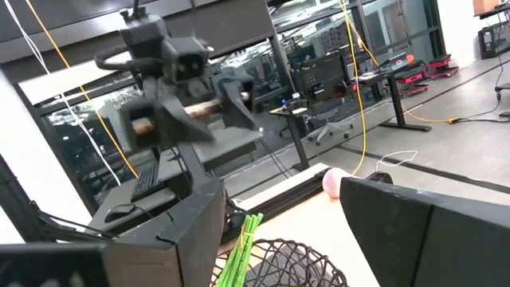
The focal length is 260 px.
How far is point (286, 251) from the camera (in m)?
0.442
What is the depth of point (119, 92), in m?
3.279
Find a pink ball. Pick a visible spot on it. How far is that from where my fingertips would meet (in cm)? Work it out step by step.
Where the fingertips would meet: at (284, 186), depth ≈ 10.9 cm
Pink ball: at (333, 175), depth ≈ 69.6 cm
Forward = object depth - fingertip depth = 69.6 - 10.9 = 58.7 cm
Right of the fingertips ≈ 18.9 cm
Down from the fingertips ≈ 7.1 cm
Straight-line distance = √(forward² + right² + down²) = √(58.7² + 18.9² + 7.1²) = 62.1 cm
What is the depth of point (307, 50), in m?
4.084
